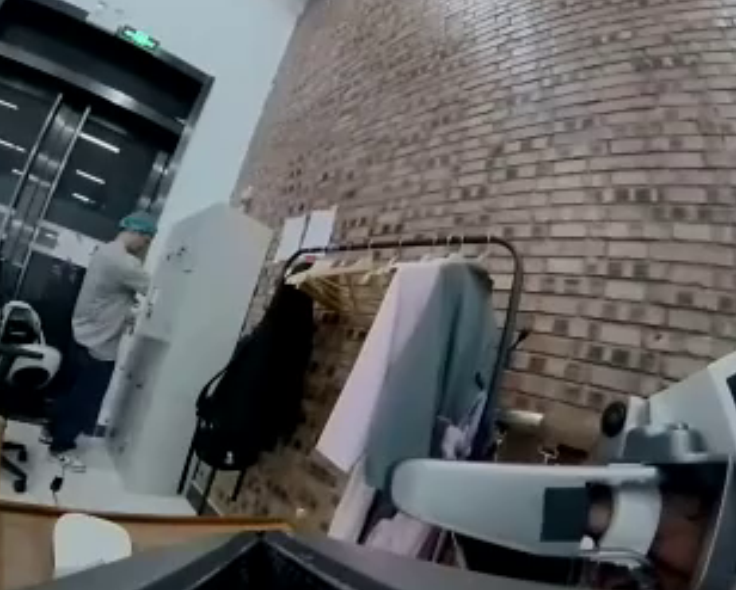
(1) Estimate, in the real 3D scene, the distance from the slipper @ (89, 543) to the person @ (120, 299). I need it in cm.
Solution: About 177.2 cm
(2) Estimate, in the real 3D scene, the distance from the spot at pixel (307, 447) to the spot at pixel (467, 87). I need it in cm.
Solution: About 179.3 cm
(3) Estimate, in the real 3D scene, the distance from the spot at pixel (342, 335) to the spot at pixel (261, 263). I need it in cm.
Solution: About 93.0 cm
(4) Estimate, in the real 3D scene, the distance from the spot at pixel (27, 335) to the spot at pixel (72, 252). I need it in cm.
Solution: About 111.5 cm
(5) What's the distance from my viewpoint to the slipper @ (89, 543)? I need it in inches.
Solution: About 12.3 in
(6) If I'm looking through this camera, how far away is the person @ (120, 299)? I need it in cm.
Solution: About 172.3 cm
